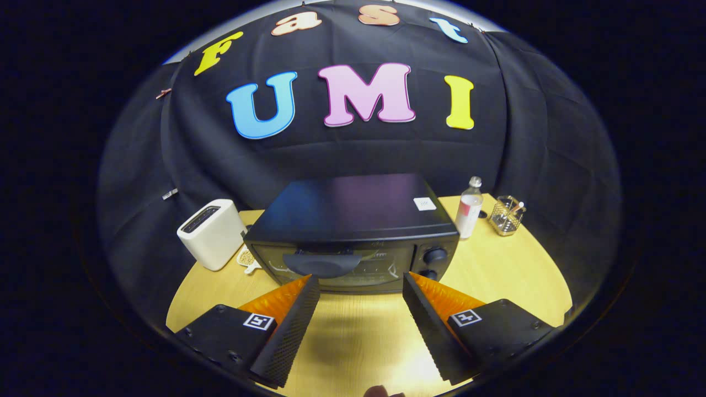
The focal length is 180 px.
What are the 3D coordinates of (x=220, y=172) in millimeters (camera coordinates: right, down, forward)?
(-667, -188, 684)

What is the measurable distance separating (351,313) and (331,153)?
68.2 centimetres

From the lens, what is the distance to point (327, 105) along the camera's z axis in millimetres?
625

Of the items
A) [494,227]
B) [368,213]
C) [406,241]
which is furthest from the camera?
[494,227]

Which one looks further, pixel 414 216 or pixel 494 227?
pixel 494 227

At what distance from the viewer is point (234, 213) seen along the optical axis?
0.458 meters

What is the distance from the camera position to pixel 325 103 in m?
0.621

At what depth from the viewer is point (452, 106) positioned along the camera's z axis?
62.1 centimetres

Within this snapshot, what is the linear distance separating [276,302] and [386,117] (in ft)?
2.552

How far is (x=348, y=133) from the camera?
27.64 inches

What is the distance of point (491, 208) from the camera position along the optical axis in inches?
20.39

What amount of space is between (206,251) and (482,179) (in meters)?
1.264

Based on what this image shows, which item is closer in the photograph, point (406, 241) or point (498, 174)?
point (406, 241)

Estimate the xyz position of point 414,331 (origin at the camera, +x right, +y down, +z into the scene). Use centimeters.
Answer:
(9.9, 25.0, 22.9)

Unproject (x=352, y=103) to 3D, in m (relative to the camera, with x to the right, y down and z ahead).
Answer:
(-0.020, -0.479, 0.627)

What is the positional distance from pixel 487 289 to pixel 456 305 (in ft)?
1.009

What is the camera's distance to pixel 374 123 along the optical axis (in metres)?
0.681

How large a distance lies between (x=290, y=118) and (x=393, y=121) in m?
0.435

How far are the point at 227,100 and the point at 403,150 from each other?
0.871 meters

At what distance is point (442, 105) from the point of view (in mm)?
623

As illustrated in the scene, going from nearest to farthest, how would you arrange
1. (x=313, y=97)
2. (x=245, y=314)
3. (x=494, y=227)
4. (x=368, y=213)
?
(x=245, y=314), (x=368, y=213), (x=494, y=227), (x=313, y=97)

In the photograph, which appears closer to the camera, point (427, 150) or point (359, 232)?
point (359, 232)

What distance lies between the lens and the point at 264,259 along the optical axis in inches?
10.25
